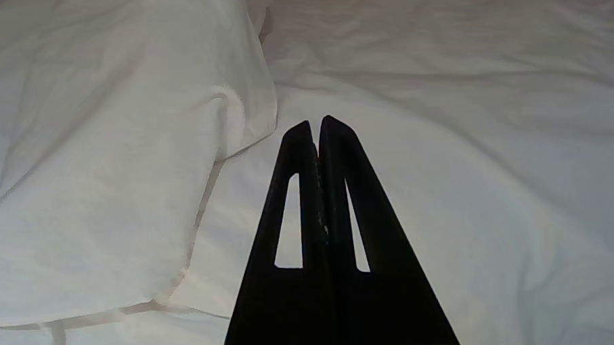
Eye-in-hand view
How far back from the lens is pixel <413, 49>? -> 0.466 metres.
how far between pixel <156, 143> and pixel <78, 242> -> 0.103 metres.
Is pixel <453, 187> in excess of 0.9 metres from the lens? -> Nope.
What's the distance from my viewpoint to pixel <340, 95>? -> 0.413 metres.
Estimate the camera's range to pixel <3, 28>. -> 0.444 metres.
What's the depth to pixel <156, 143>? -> 0.334 metres.
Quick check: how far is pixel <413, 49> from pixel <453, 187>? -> 0.168 metres.
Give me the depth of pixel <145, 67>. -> 0.319 metres.
